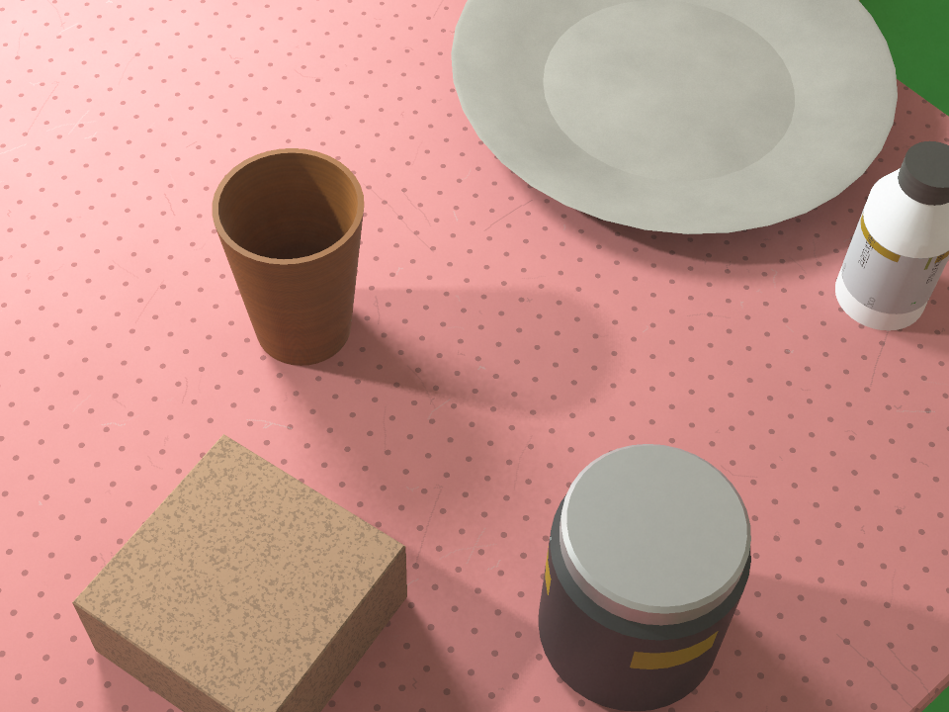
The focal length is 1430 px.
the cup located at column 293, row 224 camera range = 72.7 centimeters
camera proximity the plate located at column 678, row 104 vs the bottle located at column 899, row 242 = the bottle
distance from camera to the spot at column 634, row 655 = 58.2 centimeters
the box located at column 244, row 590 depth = 61.0 centimeters
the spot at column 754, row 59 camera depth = 87.0 centimeters
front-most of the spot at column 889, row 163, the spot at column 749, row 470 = the spot at column 749, row 470
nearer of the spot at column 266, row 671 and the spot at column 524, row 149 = the spot at column 266, row 671
